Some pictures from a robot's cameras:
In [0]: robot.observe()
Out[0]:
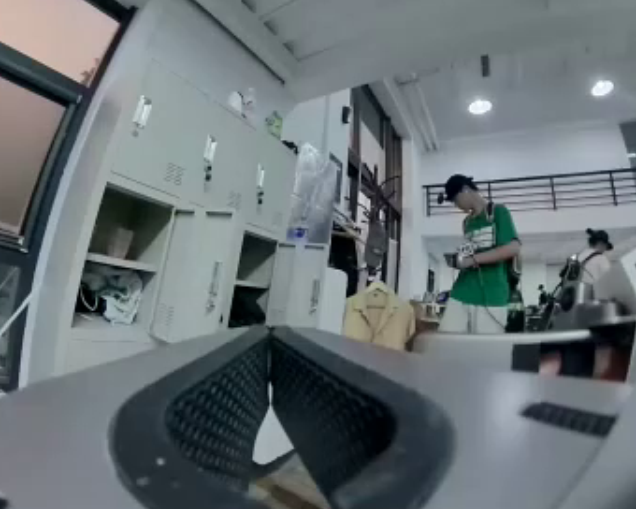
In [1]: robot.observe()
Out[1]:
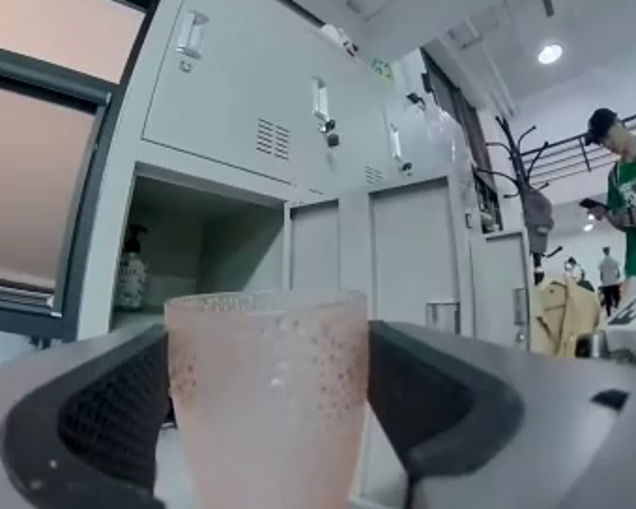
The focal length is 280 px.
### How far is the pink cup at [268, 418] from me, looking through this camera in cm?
Around 7.8 cm.

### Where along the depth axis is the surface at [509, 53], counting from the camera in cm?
Around 397.1 cm.

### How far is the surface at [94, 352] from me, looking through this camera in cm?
Around 5.8 cm.

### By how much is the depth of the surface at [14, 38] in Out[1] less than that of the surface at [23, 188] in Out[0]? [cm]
37.3 cm.

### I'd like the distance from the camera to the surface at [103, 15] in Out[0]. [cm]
Around 95.2 cm.

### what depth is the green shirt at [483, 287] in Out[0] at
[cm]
Around 175.7 cm.

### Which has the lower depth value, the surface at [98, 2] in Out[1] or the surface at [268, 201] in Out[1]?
The surface at [268, 201] in Out[1].

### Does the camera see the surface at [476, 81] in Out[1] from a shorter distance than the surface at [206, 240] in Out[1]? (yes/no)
No.

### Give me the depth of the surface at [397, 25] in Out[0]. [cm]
Around 154.1 cm.

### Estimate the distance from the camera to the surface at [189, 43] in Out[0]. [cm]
Around 121.8 cm.

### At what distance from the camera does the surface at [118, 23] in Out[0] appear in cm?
Around 103.0 cm.

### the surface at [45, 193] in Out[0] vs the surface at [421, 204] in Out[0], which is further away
The surface at [421, 204] in Out[0].

